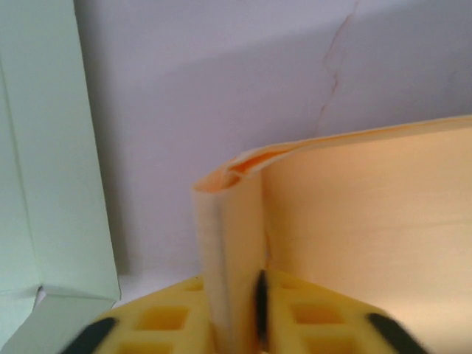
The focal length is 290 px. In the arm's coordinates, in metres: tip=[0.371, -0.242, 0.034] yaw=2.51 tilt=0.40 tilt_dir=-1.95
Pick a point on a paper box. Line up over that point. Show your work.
Paper box: at (54, 234)
Where the gripper would land: (241, 284)
Error right in the picture: about -0.079 m
Error up in the picture: about 0.012 m
Picture right, in the arm's axes = (cos(yaw), sin(yaw)) = (cos(2.51), sin(2.51)) = (-0.807, 0.590)
Picture up, in the arm's axes = (-sin(yaw), cos(yaw)) = (-0.590, -0.807)
Move = error right * picture right + error up * picture up = -0.079 * (-0.807, 0.590) + 0.012 * (-0.590, -0.807) = (0.057, -0.056) m
New position = tip + move = (0.371, -0.242) + (0.057, -0.056) = (0.428, -0.298) m
Distance to move = sqrt(0.057^2 + (-0.056)^2) = 0.080 m
Lined up already (within 0.02 m)? 0.080 >= 0.02, so no
